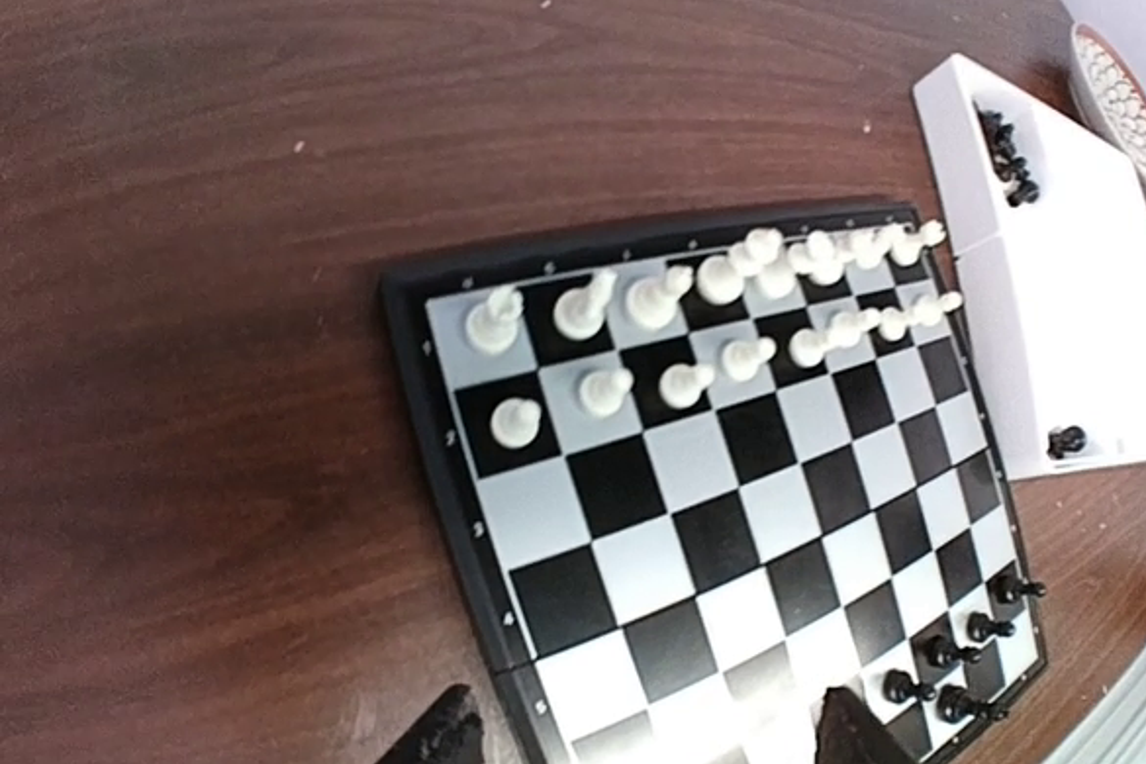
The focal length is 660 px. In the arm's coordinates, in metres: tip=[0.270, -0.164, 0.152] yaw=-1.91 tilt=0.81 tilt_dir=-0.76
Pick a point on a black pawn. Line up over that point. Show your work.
Black pawn: at (982, 625)
Spot straight below the gripper: (500, 641)
Gap right in the image ~ 0.232 m
Gap up in the image ~ -0.008 m, ignoring height (the point only appears above the landing spot because of the viewpoint)
Image right, in the arm's axes = (cos(yaw), sin(yaw)) = (cos(-1.91), sin(-1.91)) = (-0.333, -0.943)
Image up, in the arm's axes = (-sin(yaw), cos(yaw)) = (0.943, -0.333)
Move = gap right * image right + gap up * image up = 0.232 * (-0.333, -0.943) + (-0.008) * (0.943, -0.333) = (-0.085, -0.216) m
New position = tip + move = (0.270, -0.164) + (-0.085, -0.216) = (0.185, -0.380) m
Length of the move = sqrt((-0.085)**2 + (-0.216)**2) = 0.232 m
Lined up already (within 0.02 m)? 0.232 >= 0.02, so no
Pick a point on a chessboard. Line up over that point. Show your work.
Chessboard: at (755, 547)
Spot straight below the gripper: (500, 641)
Gap right in the image ~ 0.097 m
Gap up in the image ~ 0.034 m
Image right, in the arm's axes = (cos(yaw), sin(yaw)) = (cos(-1.91), sin(-1.91)) = (-0.333, -0.943)
Image up, in the arm's axes = (-sin(yaw), cos(yaw)) = (0.943, -0.333)
Move = gap right * image right + gap up * image up = 0.097 * (-0.333, -0.943) + 0.034 * (0.943, -0.333) = (0.000, -0.103) m
New position = tip + move = (0.270, -0.164) + (0.000, -0.103) = (0.270, -0.267) m
Length of the move = sqrt(0.000**2 + (-0.103)**2) = 0.103 m
Lined up already (within 0.02 m)? 0.103 >= 0.02, so no
